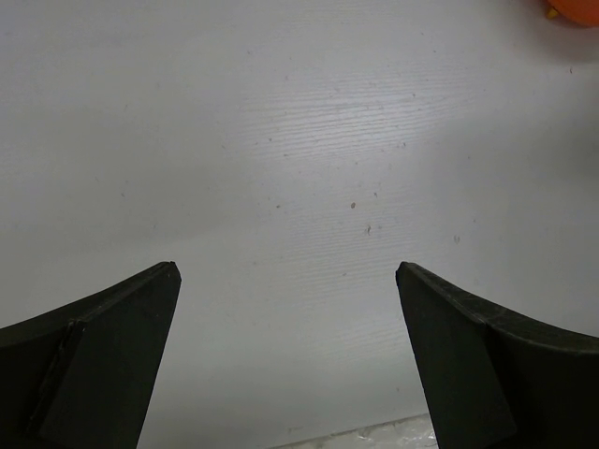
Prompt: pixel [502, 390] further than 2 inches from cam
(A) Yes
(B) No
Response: A

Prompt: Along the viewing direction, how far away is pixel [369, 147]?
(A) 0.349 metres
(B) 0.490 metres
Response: A

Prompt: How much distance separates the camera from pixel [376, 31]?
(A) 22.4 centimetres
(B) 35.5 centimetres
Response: B

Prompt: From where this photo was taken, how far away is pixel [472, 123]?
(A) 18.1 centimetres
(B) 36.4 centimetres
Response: B

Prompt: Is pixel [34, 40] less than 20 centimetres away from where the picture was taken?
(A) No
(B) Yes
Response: A

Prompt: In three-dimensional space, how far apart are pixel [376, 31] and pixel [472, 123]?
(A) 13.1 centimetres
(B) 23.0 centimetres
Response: A

